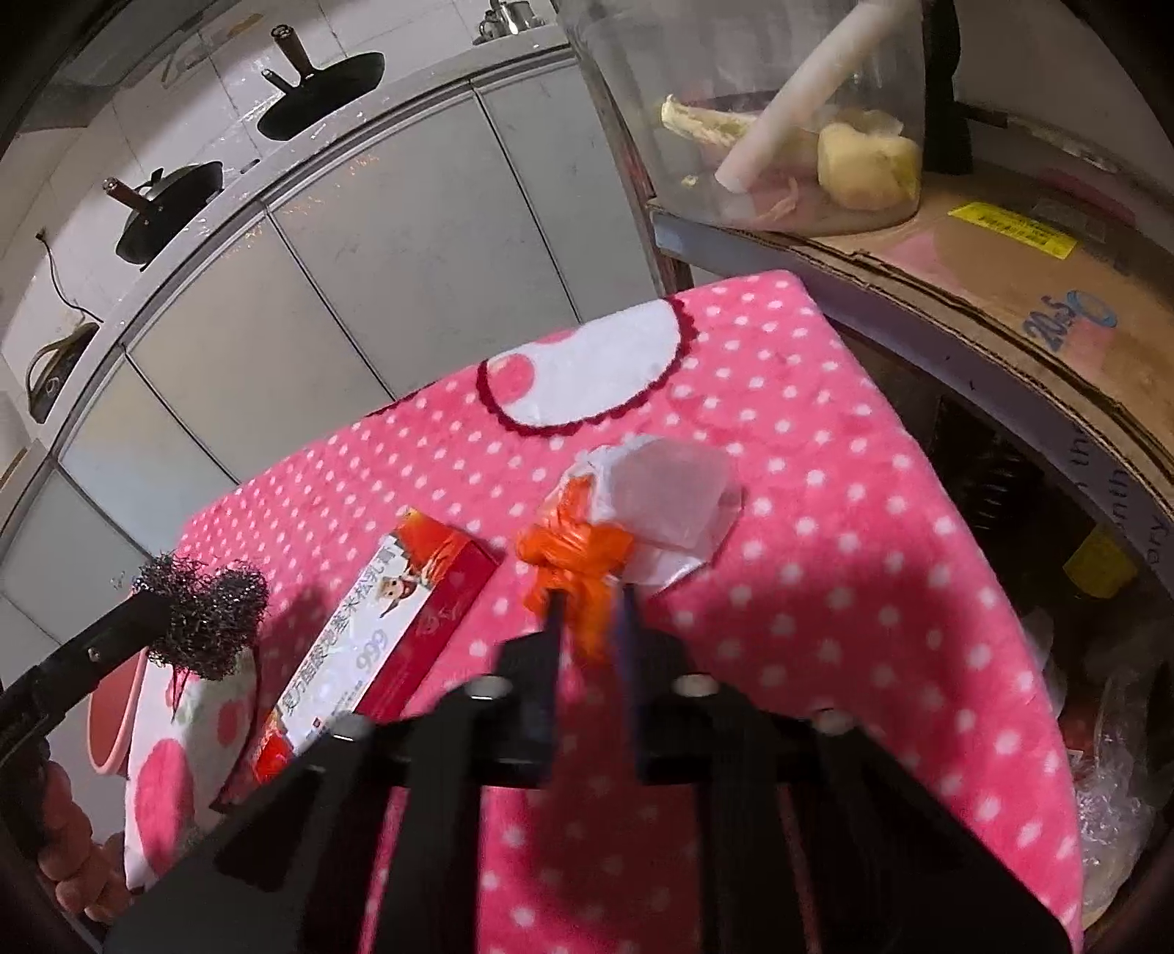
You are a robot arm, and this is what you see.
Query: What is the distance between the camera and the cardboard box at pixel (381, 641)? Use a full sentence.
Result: The camera sees the cardboard box at pixel (381, 641) at a depth of 0.136m.
